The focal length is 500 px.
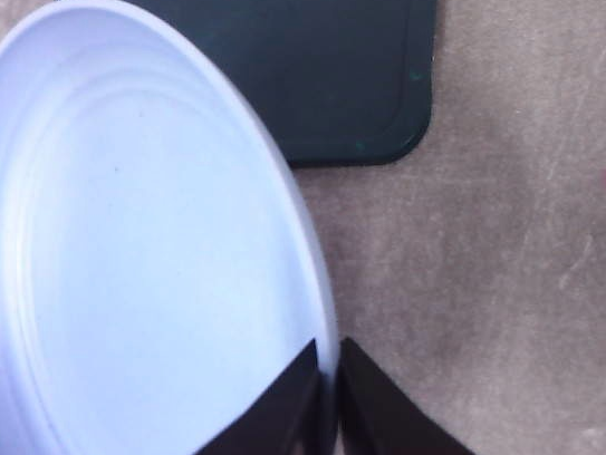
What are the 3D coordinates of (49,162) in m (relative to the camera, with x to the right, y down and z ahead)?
(-0.096, -0.025, 0.200)

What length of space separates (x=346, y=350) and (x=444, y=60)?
0.560 ft

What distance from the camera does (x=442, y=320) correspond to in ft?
0.682

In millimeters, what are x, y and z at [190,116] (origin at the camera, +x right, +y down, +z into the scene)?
(-32, -32, 146)

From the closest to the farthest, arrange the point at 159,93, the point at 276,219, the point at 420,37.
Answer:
the point at 276,219 → the point at 159,93 → the point at 420,37

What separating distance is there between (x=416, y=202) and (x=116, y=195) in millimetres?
124

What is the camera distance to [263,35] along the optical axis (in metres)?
0.277

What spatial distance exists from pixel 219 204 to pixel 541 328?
0.436ft

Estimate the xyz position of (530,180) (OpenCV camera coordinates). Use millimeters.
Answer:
(95, -20, 206)

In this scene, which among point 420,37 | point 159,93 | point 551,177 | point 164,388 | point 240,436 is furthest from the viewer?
point 420,37

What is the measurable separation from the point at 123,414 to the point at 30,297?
0.221 ft

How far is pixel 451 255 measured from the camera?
0.213 metres

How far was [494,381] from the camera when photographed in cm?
19.4

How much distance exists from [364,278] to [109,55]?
134mm

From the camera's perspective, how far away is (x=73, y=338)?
20.8 centimetres

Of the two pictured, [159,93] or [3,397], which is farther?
[3,397]

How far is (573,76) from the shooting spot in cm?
20.8

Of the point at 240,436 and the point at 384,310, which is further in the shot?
the point at 384,310

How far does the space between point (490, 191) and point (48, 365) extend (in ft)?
0.651

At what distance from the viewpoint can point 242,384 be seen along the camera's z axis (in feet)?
0.488

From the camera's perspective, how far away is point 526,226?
203 millimetres

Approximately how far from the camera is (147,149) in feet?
0.544

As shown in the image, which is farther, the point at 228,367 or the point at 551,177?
the point at 551,177
